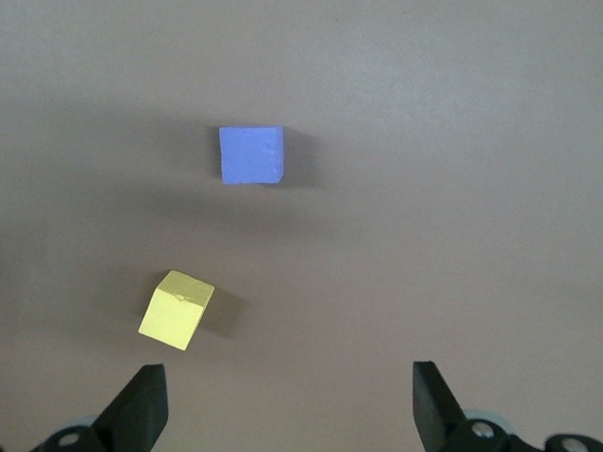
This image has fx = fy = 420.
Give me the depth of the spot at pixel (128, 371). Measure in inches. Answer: 22.9 inches.
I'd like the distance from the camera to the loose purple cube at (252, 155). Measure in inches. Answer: 17.2 inches.
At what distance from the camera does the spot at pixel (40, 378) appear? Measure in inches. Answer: 23.3 inches.
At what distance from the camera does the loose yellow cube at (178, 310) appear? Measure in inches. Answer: 19.2 inches.
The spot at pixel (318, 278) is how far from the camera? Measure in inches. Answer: 21.0 inches.
